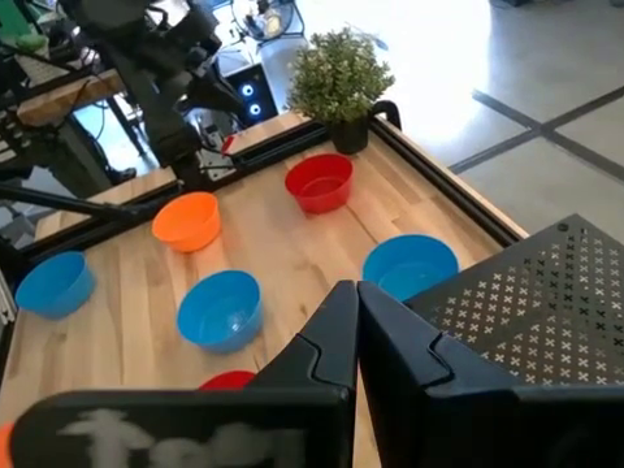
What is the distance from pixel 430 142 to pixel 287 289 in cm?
178.4

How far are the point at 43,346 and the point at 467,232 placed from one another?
2.167 feet

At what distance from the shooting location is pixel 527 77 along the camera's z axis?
2.37m

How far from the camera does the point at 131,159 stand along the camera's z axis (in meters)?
2.05

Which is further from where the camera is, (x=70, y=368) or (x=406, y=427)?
(x=70, y=368)

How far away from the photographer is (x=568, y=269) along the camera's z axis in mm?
355

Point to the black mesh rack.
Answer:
(560, 312)

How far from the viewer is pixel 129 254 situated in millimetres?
768

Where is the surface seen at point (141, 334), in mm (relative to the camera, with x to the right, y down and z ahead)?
(-249, 147, 621)

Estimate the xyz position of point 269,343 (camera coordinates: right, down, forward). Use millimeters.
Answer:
(-54, 142, 550)

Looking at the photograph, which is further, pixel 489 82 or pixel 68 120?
pixel 489 82

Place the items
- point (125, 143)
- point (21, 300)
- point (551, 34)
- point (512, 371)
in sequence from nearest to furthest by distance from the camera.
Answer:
point (512, 371)
point (21, 300)
point (125, 143)
point (551, 34)

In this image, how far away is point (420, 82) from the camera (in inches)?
104.72

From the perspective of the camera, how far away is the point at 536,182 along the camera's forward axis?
176.9cm

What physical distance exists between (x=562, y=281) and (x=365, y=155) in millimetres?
492

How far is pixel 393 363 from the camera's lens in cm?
7.2

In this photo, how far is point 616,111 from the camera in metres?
1.95

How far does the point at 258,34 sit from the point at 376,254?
3790 mm
